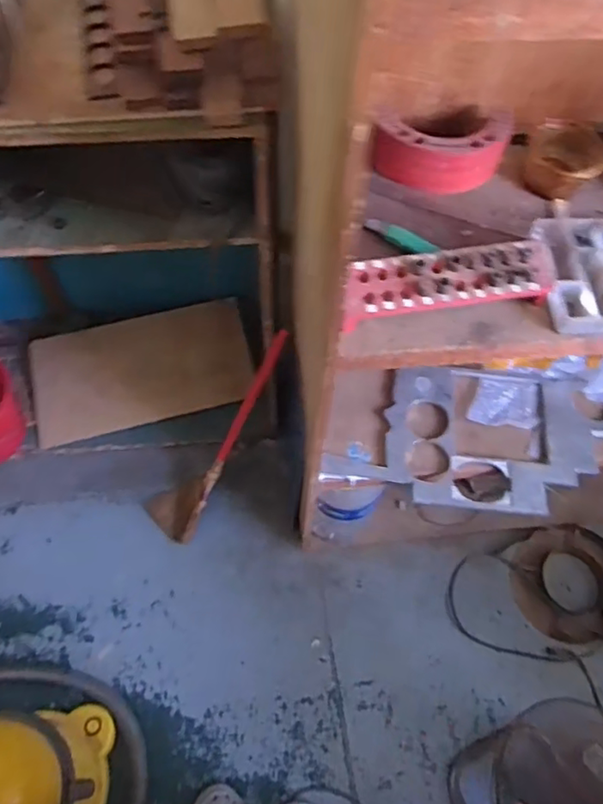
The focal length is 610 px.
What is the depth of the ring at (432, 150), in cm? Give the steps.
Opposite edges: (369, 161), (509, 140)
Actual span ≈ 21.6 cm
Span in the image = sqrt((509 - 369)^2 + (161 - 140)^2) = 142 px
Distance from the camera = focal length * actual span / span in the image = 610 * 21.6 / 142 = 92.8 cm
